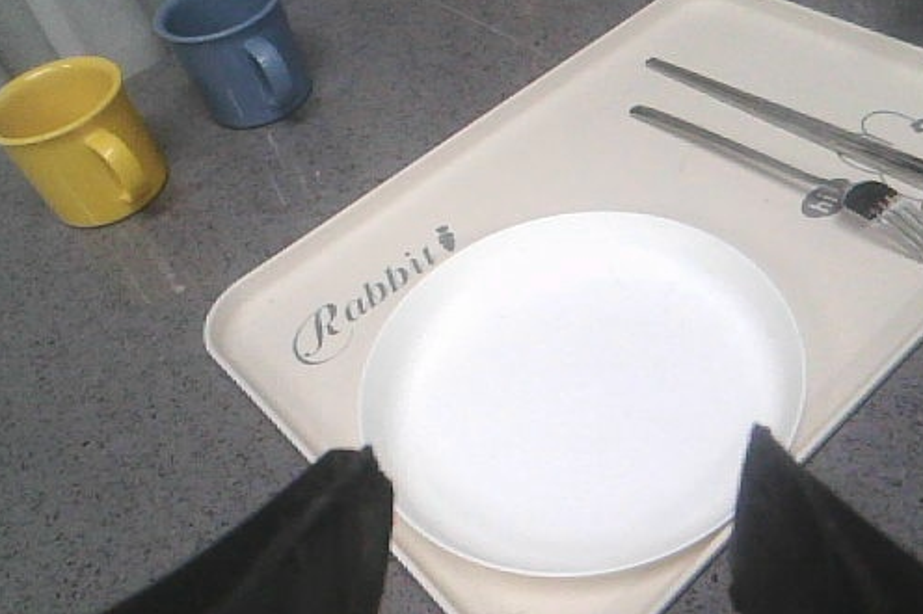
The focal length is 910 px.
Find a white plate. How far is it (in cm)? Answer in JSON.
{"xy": [570, 384], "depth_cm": 39.1}
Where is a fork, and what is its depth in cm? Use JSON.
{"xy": [871, 200], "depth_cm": 42.5}
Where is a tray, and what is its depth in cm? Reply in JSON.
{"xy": [293, 328], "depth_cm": 44.0}
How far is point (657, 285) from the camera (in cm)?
42.1
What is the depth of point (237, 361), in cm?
42.9
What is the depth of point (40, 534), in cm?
38.7
